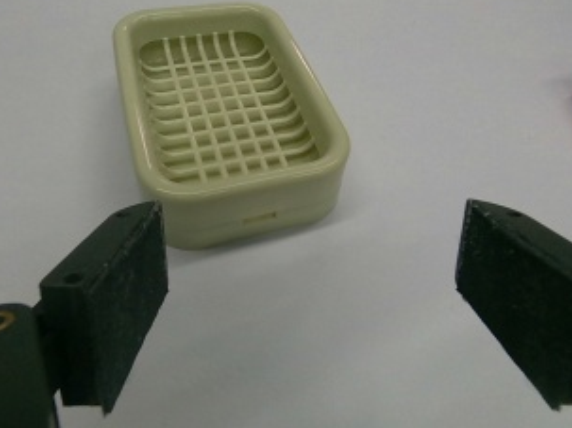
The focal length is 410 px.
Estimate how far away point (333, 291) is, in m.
0.16
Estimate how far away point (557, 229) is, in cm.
18.9
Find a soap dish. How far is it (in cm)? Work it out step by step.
Pixel: (240, 144)
Endpoints: (131, 137), (327, 98)
Size in the image = √((327 - 131)² + (137 - 98)²) = 200 px
Real size ≈ 8.3 cm
Distance from the camera = focal length · real size / size in the image = 410 · 8.3 / 200 = 17.0 cm
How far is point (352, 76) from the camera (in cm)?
24.0
